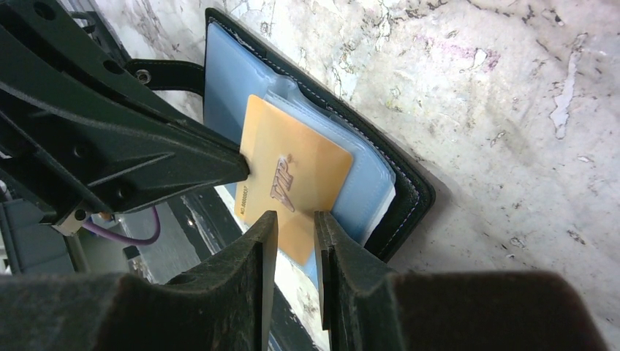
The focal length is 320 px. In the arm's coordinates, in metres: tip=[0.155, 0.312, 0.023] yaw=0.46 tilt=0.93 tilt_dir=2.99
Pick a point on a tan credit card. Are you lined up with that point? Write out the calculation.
Tan credit card: at (300, 164)
Going straight down, the gripper lands at: (305, 212)
Offset right in the picture ≈ -0.001 m
Offset up in the picture ≈ 0.025 m
Picture right, in the arm's axes = (cos(yaw), sin(yaw)) = (cos(0.46), sin(0.46)) = (0.896, 0.444)
Picture up, in the arm's axes = (-sin(yaw), cos(yaw)) = (-0.444, 0.896)
Move = offset right × picture right + offset up × picture up = -0.001 × (0.896, 0.444) + 0.025 × (-0.444, 0.896) = (-0.012, 0.022) m
New position = tip + move = (0.155, 0.312) + (-0.012, 0.022) = (0.143, 0.334) m
Distance to move = √((-0.012)² + 0.022²) = 0.025 m
Lined up (within 0.02 m)? 0.025 ≥ 0.02, so no
